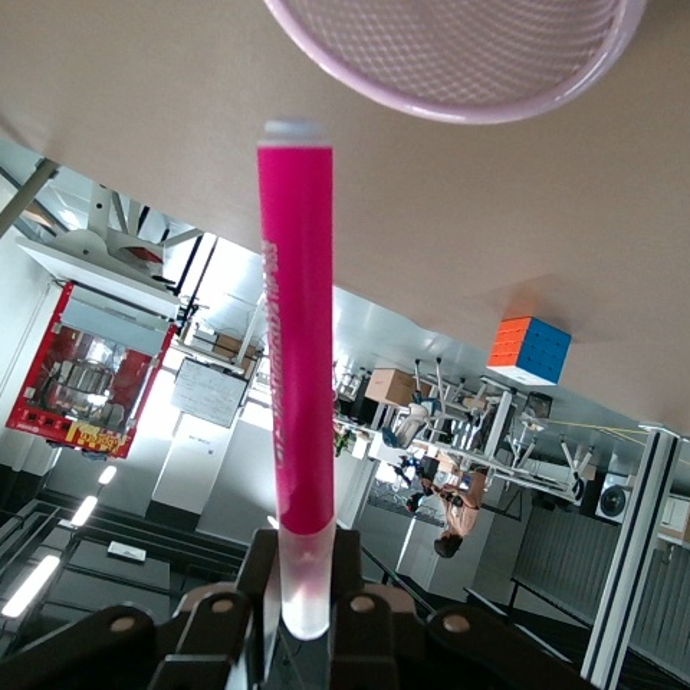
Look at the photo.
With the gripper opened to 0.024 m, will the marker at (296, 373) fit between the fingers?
Yes

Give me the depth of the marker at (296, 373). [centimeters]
11.7 cm

